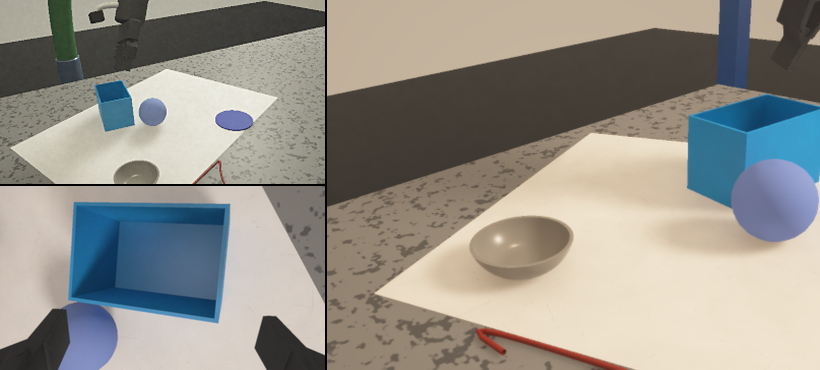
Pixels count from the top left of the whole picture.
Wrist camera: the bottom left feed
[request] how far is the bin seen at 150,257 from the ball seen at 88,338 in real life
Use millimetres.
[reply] 93
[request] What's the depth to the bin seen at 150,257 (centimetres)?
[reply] 23.6
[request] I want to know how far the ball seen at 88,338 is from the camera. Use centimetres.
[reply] 19.8
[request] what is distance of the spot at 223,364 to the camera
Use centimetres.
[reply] 22.8
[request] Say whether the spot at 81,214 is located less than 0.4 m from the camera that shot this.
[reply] yes
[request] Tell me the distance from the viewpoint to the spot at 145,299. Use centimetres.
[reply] 19.7
